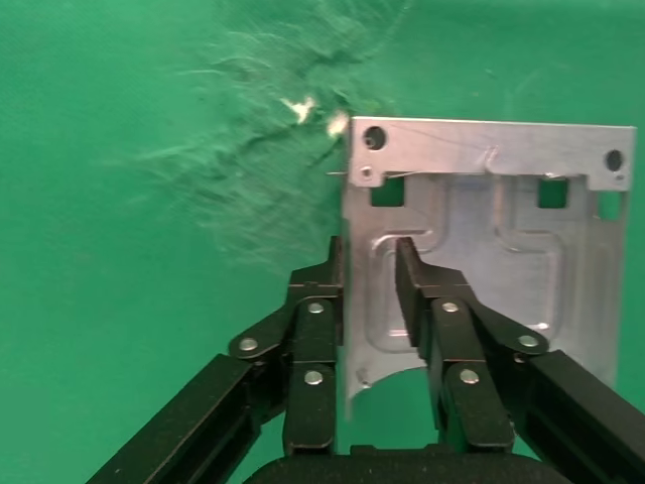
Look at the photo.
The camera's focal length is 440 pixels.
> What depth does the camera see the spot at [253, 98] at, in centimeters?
about 16.3 cm
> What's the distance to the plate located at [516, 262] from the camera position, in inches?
about 6.9 in
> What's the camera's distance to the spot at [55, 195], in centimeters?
about 16.1 cm
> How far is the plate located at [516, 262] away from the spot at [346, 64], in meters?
about 0.103 m
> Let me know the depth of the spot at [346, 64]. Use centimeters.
about 16.5 cm
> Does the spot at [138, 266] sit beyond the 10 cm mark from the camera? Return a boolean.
true
